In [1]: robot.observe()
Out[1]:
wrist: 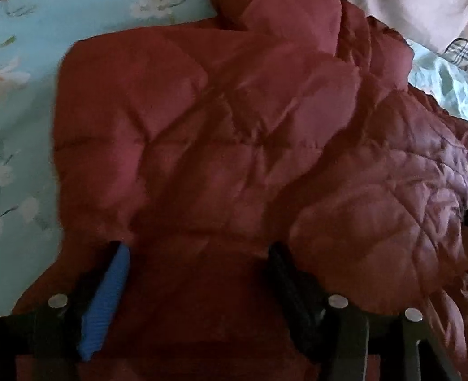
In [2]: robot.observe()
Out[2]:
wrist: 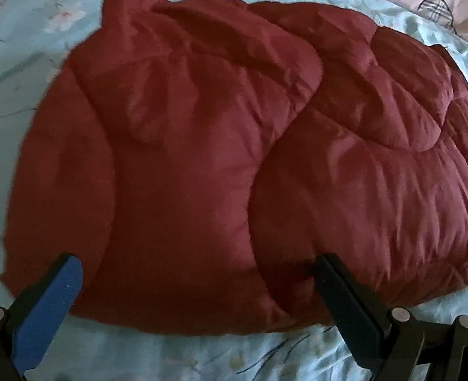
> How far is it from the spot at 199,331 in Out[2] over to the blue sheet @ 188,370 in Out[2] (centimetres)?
6.2
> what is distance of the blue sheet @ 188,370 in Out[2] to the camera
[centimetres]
16.2
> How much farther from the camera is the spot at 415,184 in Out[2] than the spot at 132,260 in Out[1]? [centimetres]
3.8
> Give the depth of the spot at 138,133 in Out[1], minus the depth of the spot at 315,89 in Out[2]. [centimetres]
-4.7
